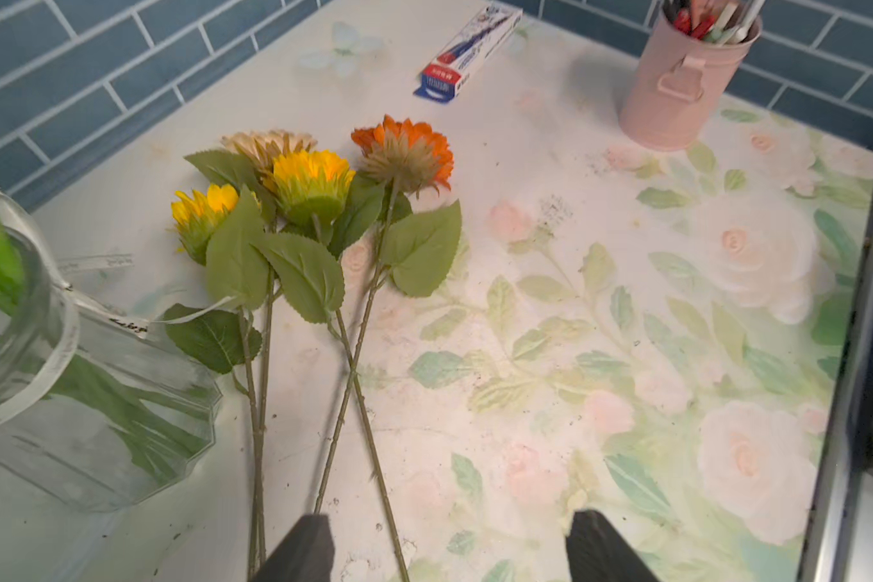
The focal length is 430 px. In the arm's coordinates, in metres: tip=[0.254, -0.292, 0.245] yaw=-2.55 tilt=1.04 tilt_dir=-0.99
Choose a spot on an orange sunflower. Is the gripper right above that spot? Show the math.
Orange sunflower: pixel (409, 156)
Where the gripper would land: (441, 551)
Gap right in the image ≈ -0.032 m
Gap up in the image ≈ 0.283 m
Image right, in the arm's axes = (cos(yaw), sin(yaw)) = (cos(-2.55), sin(-2.55)) = (-0.830, -0.558)
Image up, in the arm's axes = (-sin(yaw), cos(yaw)) = (0.558, -0.830)
Move = gap right × image right + gap up × image up = -0.032 × (-0.830, -0.558) + 0.283 × (0.558, -0.830) = (0.184, -0.217) m
Target = tip + move = (0.254, -0.292) + (0.184, -0.217) = (0.438, -0.509) m
Distance to move = √(0.184² + (-0.217)²) = 0.285 m
Lined up (within 0.02 m)? 0.285 ≥ 0.02, so no
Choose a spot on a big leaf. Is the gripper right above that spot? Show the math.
Big leaf: pixel (422, 239)
Where the gripper would land: (441, 551)
Gap right in the image ≈ -0.020 m
Gap up in the image ≈ 0.227 m
Image right, in the arm's axes = (cos(yaw), sin(yaw)) = (cos(-2.55), sin(-2.55)) = (-0.830, -0.558)
Image up, in the arm's axes = (-sin(yaw), cos(yaw)) = (0.558, -0.830)
Move = gap right × image right + gap up × image up = -0.020 × (-0.830, -0.558) + 0.227 × (0.558, -0.830) = (0.143, -0.177) m
Target = tip + move = (0.254, -0.292) + (0.143, -0.177) = (0.397, -0.469) m
Distance to move = √(0.143² + (-0.177)²) = 0.228 m
Lined up (within 0.02 m)? 0.228 ≥ 0.02, so no
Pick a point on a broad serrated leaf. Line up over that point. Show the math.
Broad serrated leaf: pixel (208, 338)
Where the gripper would land: (441, 551)
Gap right in the image ≈ -0.176 m
Gap up in the image ≈ 0.128 m
Image right, in the arm's axes = (cos(yaw), sin(yaw)) = (cos(-2.55), sin(-2.55)) = (-0.830, -0.558)
Image up, in the arm's axes = (-sin(yaw), cos(yaw)) = (0.558, -0.830)
Move = gap right × image right + gap up × image up = -0.176 × (-0.830, -0.558) + 0.128 × (0.558, -0.830) = (0.218, -0.008) m
Target = tip + move = (0.254, -0.292) + (0.218, -0.008) = (0.472, -0.300) m
Distance to move = √(0.218² + (-0.008)²) = 0.218 m
Lined up to begin with (within 0.02 m)? 0.218 ≥ 0.02, so no
